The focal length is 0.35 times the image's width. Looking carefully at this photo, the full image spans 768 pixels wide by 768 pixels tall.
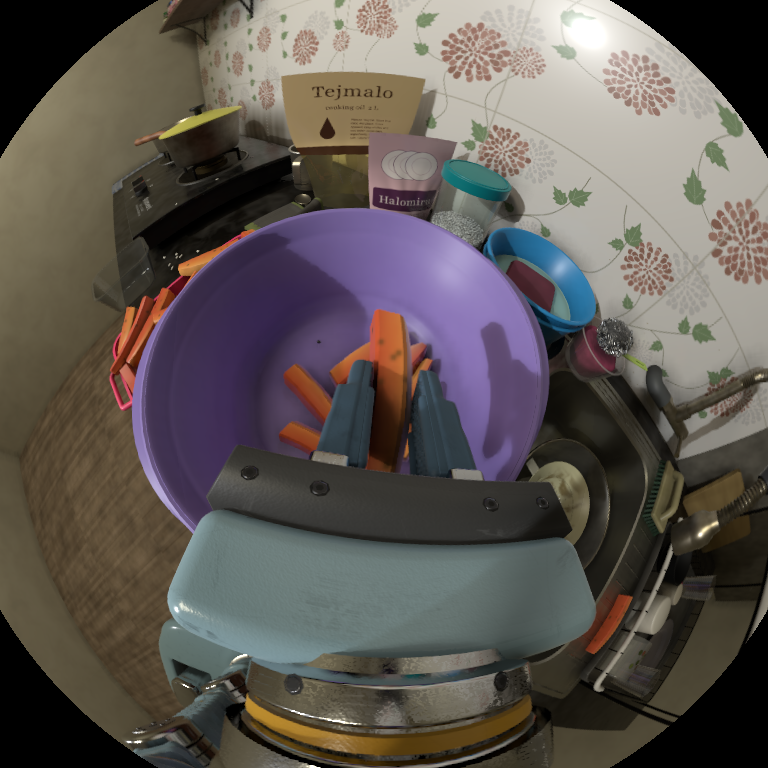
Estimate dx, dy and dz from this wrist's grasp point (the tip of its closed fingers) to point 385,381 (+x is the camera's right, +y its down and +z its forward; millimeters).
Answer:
(-4, -3, -13)

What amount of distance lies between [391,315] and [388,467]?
0.09m

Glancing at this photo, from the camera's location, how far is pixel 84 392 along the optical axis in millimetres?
963

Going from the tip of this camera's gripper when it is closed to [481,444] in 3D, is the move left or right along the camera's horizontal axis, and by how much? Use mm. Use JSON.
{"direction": "right", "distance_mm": 85}

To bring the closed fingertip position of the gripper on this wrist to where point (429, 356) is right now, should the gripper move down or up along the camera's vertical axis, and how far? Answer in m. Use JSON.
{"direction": "up", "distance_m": 0.038}

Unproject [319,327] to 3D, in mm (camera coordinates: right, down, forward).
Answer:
(-88, -77, 354)

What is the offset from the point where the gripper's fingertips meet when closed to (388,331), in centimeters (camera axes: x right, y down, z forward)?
(-0.2, -3.2, 0.0)

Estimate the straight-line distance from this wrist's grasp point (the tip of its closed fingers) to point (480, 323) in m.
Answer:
0.18

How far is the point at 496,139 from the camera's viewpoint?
29.2 centimetres

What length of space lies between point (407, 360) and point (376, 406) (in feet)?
0.10

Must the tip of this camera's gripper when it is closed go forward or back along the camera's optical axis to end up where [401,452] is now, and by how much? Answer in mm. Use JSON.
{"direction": "back", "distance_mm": 21}

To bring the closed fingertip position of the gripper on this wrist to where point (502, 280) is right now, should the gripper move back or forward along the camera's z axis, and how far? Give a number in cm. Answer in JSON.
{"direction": "forward", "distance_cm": 9.5}

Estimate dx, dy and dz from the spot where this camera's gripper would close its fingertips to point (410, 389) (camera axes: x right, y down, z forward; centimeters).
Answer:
(1.0, 0.2, -0.5)

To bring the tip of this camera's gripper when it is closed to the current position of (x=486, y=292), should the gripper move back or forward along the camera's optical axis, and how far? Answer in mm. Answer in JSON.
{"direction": "forward", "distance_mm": 118}

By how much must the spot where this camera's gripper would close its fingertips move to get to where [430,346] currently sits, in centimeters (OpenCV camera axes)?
(5.8, -5.2, 20.0)

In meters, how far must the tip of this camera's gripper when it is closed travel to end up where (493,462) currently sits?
0.12

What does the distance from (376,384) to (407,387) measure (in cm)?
1.7

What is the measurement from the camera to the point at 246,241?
23.5 centimetres

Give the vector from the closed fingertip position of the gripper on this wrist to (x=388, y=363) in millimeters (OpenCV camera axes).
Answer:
(-2, -13, -8)

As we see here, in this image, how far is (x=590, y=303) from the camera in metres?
0.31
